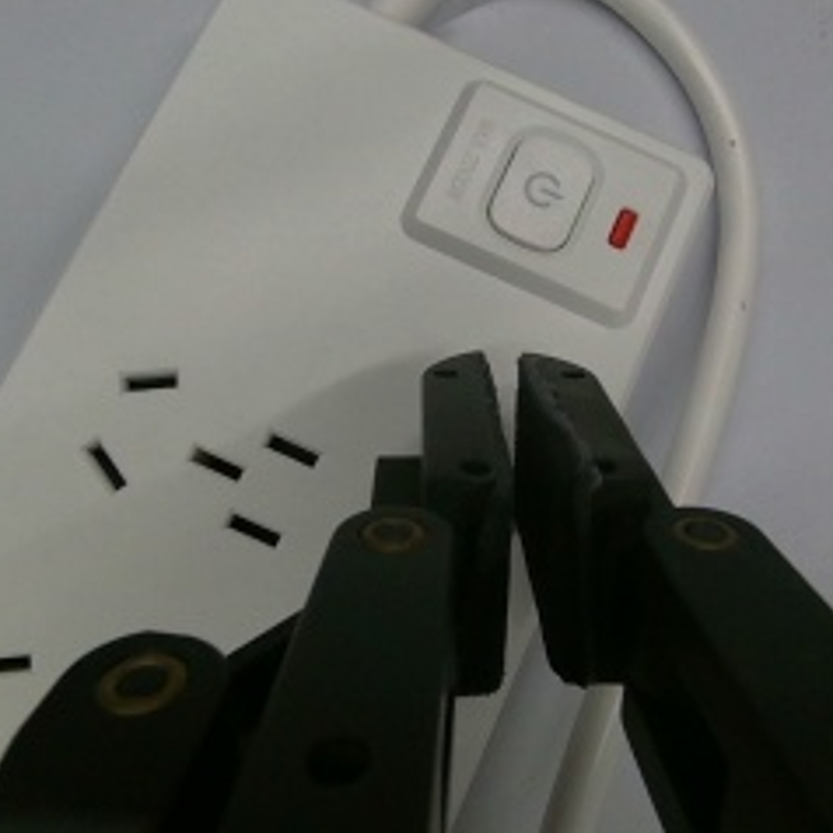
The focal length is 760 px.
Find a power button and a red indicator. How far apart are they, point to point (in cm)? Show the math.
Power button: at (547, 180), depth: about 11.6 cm
Red indicator: at (624, 229), depth: about 11.6 cm
Difference across the image: about 1.4 cm
Depth difference = 11.6 - 11.6 = 0.0 cm
Distance = sqrt(difference across the image^2 + depth difference^2) = sqrt(1.4^2 + 0.0^2) = 1.4 cm
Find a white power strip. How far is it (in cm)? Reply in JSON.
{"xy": [383, 211], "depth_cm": 11.6}
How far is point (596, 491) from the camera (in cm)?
7.5
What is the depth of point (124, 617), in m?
0.106
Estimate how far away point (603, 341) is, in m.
0.116
